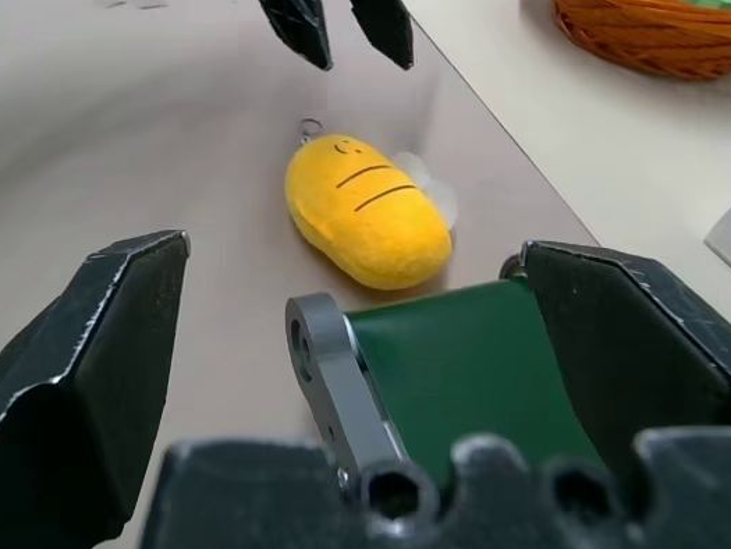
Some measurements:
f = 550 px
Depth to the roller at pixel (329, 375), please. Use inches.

Around 7.1 in

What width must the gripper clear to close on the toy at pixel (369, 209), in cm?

Around 6.2 cm

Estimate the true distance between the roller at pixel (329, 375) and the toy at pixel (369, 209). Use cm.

Around 10.5 cm

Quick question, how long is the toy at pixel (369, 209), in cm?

Around 9.9 cm

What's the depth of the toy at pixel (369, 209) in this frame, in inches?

Around 10.5 in

